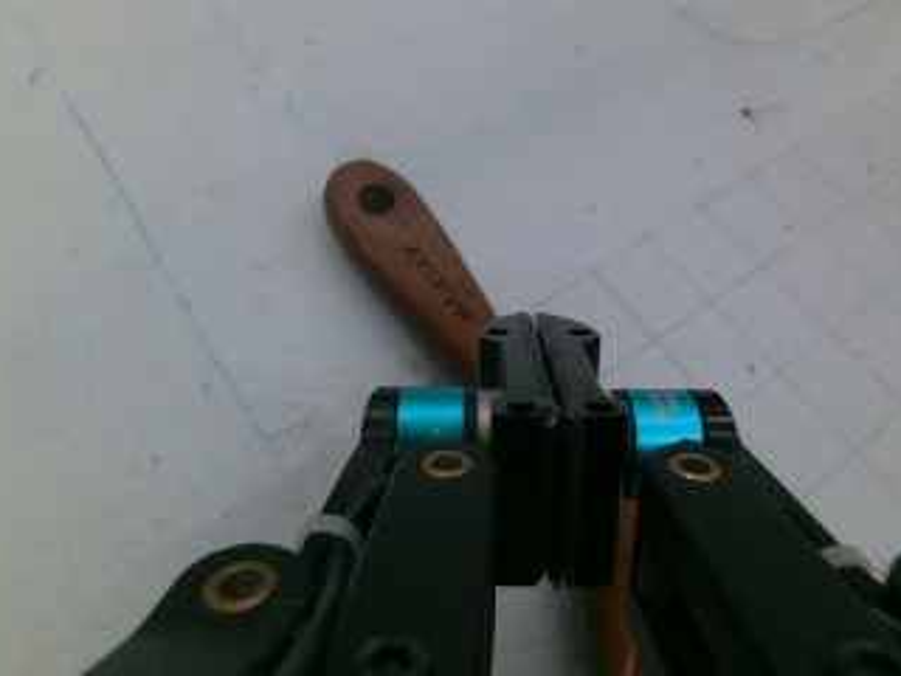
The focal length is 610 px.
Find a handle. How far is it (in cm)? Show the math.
Location: (392, 235)
Endpoints: (384, 291), (449, 242)
Apparent size = √((449 − 384)² + (291 − 242)²) = 81 px
Physical size ≈ 2.0 cm
Depth = focal length × physical size ÷ apparent size = 610 × 2.0 ÷ 81 = 15.1 cm
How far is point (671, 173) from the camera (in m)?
0.176
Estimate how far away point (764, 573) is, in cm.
5.5
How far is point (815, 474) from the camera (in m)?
0.137
